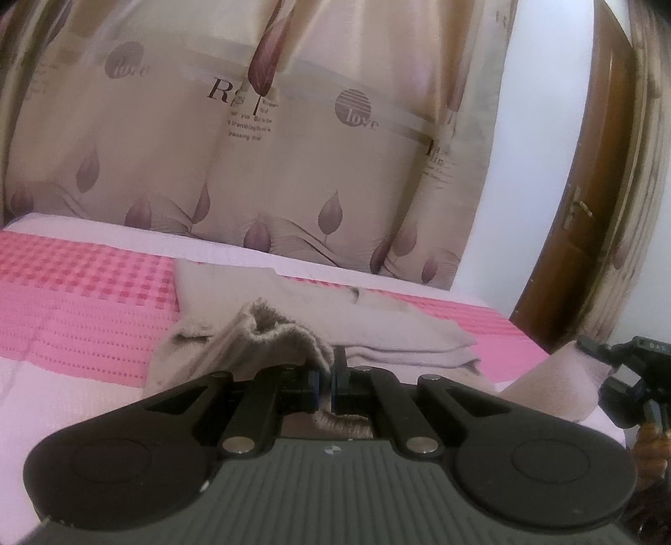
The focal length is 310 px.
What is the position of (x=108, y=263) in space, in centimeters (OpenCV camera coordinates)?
(-33.2, -2.3, 37.6)

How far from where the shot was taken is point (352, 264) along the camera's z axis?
0.71 m

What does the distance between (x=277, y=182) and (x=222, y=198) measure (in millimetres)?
110

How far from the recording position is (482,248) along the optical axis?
0.80 meters

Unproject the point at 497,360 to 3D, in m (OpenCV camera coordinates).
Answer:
(0.308, 0.151, 0.506)

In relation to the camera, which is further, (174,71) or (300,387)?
(174,71)

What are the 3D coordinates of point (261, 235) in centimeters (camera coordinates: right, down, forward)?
(-14.2, -8.9, 61.6)

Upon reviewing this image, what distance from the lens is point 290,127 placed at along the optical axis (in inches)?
20.85

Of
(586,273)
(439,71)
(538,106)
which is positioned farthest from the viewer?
(586,273)

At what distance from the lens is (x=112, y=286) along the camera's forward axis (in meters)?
0.33

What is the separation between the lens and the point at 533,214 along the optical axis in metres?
0.81

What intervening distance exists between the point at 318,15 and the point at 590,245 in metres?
1.35

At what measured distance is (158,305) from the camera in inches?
13.44

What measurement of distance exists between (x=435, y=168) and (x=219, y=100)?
0.45 m

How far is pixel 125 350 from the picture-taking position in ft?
0.83

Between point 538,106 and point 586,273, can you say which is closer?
point 538,106

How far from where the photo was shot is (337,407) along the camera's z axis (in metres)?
0.10

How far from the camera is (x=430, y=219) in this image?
2.194 ft

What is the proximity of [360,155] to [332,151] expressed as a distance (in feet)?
0.19

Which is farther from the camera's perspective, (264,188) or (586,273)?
(586,273)

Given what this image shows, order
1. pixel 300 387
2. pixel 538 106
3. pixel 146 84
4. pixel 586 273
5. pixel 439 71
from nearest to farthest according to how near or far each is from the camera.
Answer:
pixel 300 387, pixel 146 84, pixel 439 71, pixel 538 106, pixel 586 273

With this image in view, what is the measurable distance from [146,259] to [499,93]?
870 millimetres

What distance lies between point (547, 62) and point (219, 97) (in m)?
0.92
